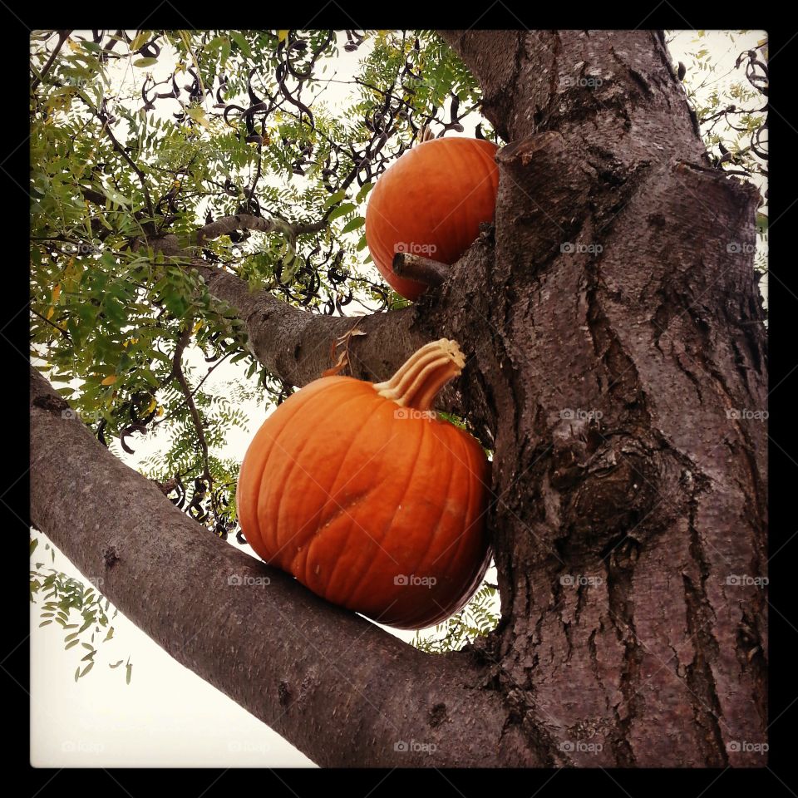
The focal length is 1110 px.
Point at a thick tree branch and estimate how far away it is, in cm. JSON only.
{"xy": [255, 618], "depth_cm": 106.0}
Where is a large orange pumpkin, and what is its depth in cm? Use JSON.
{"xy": [371, 493], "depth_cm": 109.6}
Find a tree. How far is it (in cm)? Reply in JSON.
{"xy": [539, 385], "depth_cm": 109.2}
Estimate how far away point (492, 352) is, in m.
1.15
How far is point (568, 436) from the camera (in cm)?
104.7
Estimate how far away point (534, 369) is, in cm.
110.2
